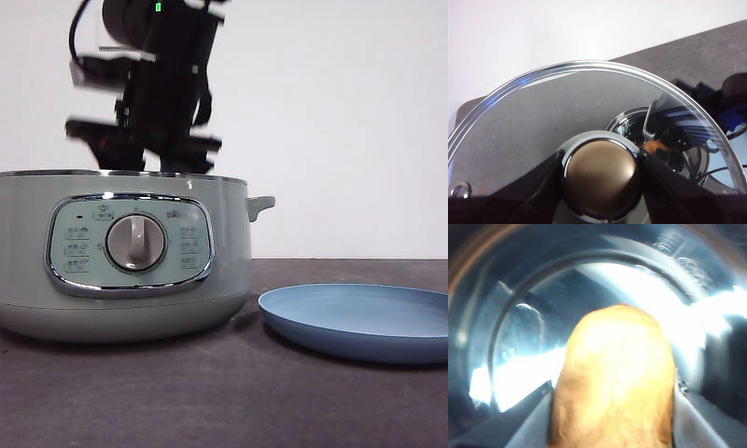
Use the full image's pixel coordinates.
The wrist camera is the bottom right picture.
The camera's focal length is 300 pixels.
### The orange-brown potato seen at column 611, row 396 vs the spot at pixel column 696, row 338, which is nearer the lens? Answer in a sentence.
The orange-brown potato seen at column 611, row 396 is closer.

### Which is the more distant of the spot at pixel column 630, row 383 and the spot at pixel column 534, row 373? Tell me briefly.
The spot at pixel column 534, row 373.

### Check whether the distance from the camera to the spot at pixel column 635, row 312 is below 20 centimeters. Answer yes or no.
Yes.

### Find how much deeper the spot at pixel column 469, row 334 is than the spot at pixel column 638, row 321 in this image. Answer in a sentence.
The spot at pixel column 469, row 334 is farther by 6.1 centimeters.

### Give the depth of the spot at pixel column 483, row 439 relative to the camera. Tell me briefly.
Maybe 8.3 centimeters.

